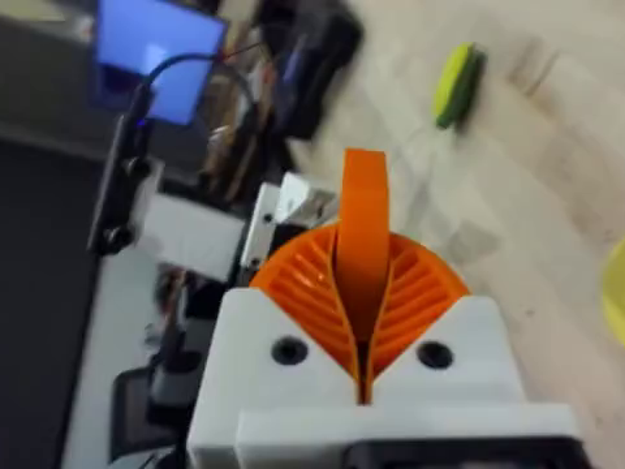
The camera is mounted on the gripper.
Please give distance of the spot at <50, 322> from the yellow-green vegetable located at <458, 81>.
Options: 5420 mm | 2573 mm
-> 2573 mm
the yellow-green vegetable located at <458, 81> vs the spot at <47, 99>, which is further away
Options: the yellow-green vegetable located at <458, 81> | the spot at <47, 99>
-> the spot at <47, 99>
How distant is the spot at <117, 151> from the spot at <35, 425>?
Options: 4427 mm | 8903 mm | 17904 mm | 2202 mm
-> 2202 mm
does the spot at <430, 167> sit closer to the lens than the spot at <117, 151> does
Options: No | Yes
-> No
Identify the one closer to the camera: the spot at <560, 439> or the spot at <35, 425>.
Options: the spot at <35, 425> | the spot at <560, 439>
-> the spot at <560, 439>
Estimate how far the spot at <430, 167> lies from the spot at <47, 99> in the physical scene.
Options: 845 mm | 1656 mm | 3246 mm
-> 3246 mm
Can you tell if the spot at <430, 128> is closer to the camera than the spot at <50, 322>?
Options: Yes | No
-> Yes
